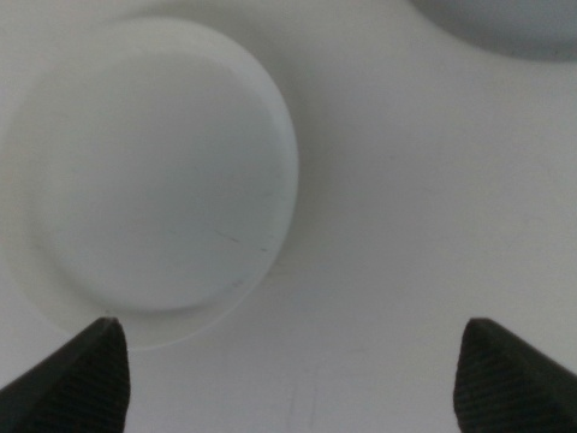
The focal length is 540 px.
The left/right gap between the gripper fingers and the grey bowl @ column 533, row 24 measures five inches to the right.
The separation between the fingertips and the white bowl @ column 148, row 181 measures nine inches.
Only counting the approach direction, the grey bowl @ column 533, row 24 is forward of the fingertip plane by eight inches.
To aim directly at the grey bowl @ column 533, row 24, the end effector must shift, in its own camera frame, up.
